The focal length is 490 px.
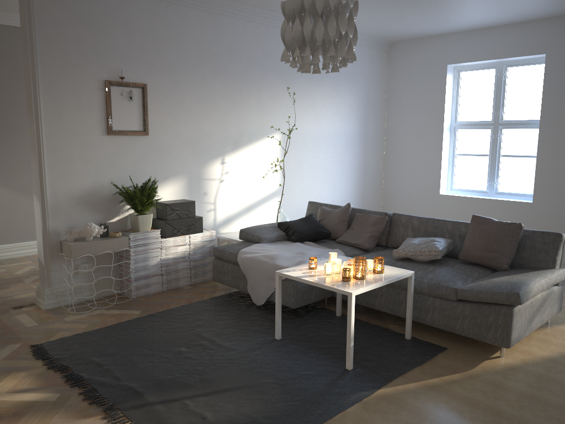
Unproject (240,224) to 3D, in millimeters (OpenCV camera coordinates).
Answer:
(-469, 53, 5507)

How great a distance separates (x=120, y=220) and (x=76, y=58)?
1430 mm

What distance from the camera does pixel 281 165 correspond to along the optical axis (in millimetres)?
5839

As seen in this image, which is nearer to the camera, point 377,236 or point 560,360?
point 560,360

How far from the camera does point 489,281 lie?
3360 millimetres

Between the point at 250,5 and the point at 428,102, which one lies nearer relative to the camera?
the point at 250,5

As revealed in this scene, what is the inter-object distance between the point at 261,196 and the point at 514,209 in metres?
3.13

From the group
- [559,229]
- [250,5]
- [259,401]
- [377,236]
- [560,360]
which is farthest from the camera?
[559,229]

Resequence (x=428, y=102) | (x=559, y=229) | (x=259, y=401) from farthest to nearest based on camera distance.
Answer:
1. (x=428, y=102)
2. (x=559, y=229)
3. (x=259, y=401)

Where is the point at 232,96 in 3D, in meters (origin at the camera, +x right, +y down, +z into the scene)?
(-0.54, -1.31, 5.21)

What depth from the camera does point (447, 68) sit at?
6.45m

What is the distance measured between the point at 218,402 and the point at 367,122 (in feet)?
16.8

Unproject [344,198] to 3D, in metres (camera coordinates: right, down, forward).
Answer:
(0.86, -0.29, 6.76)

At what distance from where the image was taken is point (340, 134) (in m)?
6.54

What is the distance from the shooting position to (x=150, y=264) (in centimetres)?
447

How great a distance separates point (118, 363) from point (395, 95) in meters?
5.47

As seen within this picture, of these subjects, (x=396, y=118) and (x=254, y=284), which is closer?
(x=254, y=284)

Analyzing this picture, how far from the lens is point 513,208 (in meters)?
6.04

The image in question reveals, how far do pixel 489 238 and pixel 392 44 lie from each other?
13.5ft

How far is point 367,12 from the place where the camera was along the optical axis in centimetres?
532

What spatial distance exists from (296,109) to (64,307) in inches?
133

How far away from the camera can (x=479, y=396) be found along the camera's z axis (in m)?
2.75

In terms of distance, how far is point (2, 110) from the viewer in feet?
18.4
